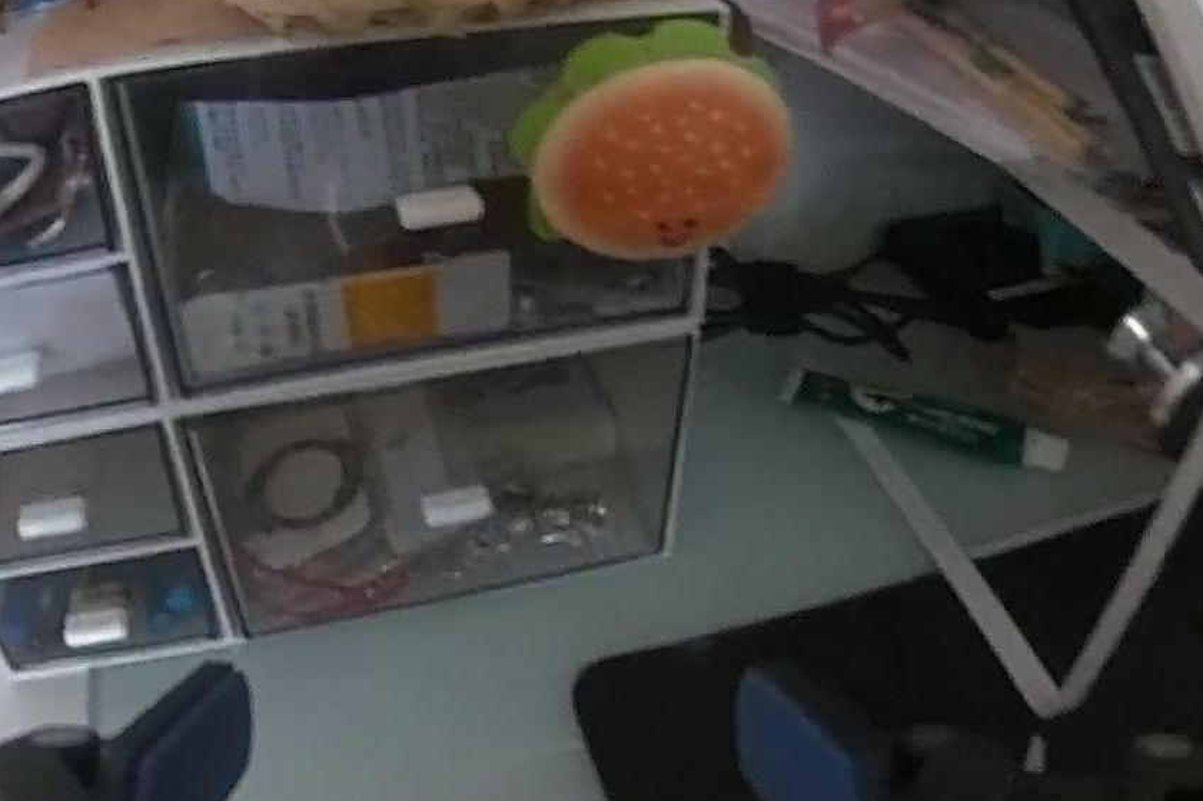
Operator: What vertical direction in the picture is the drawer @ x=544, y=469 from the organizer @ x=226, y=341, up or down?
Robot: down
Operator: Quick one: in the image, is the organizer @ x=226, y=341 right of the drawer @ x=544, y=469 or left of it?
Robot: left
